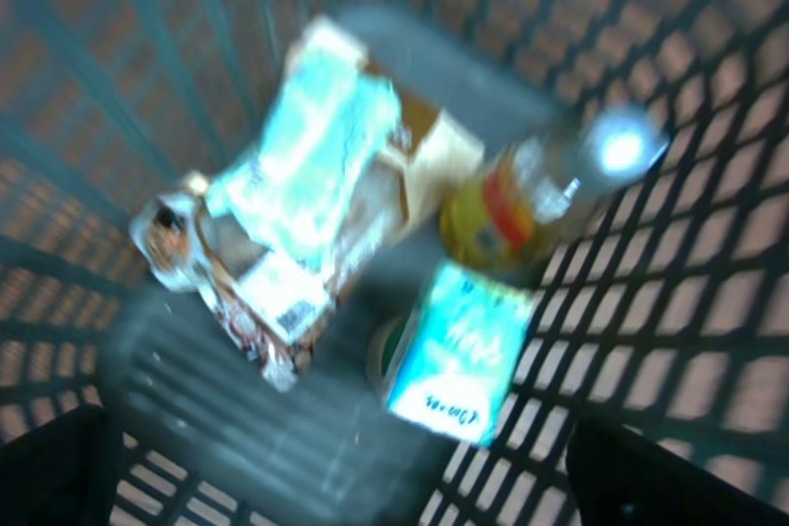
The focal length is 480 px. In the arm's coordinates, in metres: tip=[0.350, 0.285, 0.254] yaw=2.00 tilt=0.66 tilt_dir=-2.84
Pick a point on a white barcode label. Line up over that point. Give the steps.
White barcode label: pixel (282, 291)
Where the gripper would land: (303, 380)
Gap right in the picture ≈ -0.015 m
Gap up in the picture ≈ 0.054 m
Picture right, in the arm's axes = (cos(yaw), sin(yaw)) = (cos(2.00), sin(2.00)) = (-0.416, 0.909)
Picture up, in the arm's axes = (-sin(yaw), cos(yaw)) = (-0.909, -0.416)
Move = gap right × picture right + gap up × picture up = -0.015 × (-0.416, 0.909) + 0.054 × (-0.909, -0.416) = (-0.043, -0.036) m
Target = tip + move = (0.350, 0.285) + (-0.043, -0.036) = (0.307, 0.249) m
Length of the move = √((-0.043)² + (-0.036)²) = 0.056 m
Lined up before moving (within 0.02 m)? 0.056 ≥ 0.02, so no
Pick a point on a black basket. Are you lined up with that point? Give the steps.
Black basket: pixel (51, 103)
Where the gripper would land: (303, 380)
Gap right in the picture ≈ -0.097 m
Gap up in the picture ≈ 0.101 m
Picture right, in the arm's axes = (cos(yaw), sin(yaw)) = (cos(2.00), sin(2.00)) = (-0.416, 0.909)
Picture up, in the arm's axes = (-sin(yaw), cos(yaw)) = (-0.909, -0.416)
Move = gap right × picture right + gap up × picture up = -0.097 × (-0.416, 0.909) + 0.101 × (-0.909, -0.416) = (-0.051, -0.130) m
Target = tip + move = (0.350, 0.285) + (-0.051, -0.130) = (0.299, 0.155) m
Length of the move = √((-0.051)² + (-0.130)²) = 0.140 m
Lined up (within 0.02 m)? 0.140 ≥ 0.02, so no
